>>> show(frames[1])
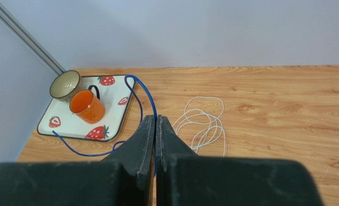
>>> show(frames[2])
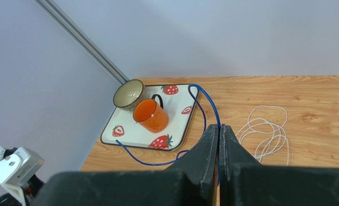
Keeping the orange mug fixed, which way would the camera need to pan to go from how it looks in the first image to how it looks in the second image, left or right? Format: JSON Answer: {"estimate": "left"}
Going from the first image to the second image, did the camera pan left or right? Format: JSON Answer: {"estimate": "left"}
